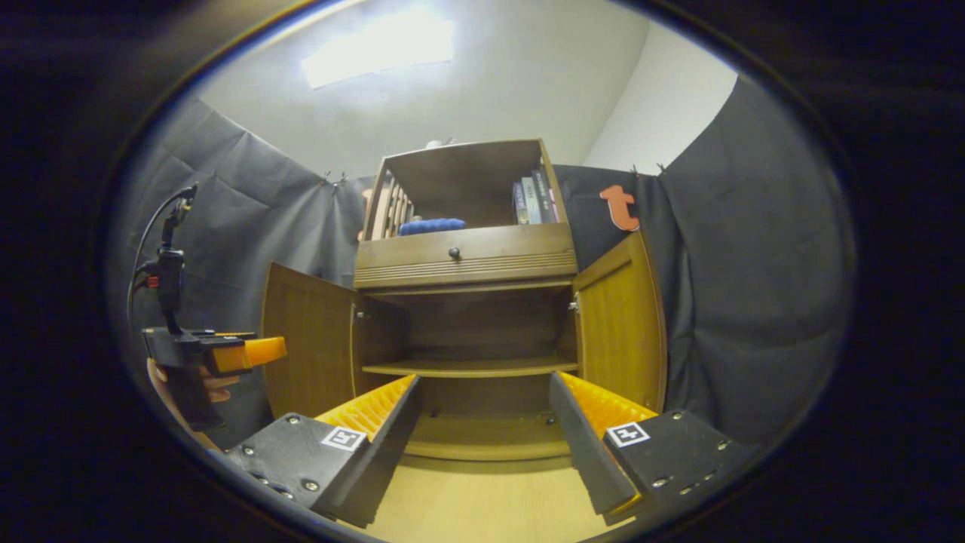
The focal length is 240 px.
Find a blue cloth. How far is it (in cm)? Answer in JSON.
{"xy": [431, 225], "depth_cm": 61.7}
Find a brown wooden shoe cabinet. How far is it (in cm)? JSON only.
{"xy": [464, 259], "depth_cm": 55.7}
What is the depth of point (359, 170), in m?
2.163
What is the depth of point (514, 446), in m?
0.532
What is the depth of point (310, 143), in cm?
165.6
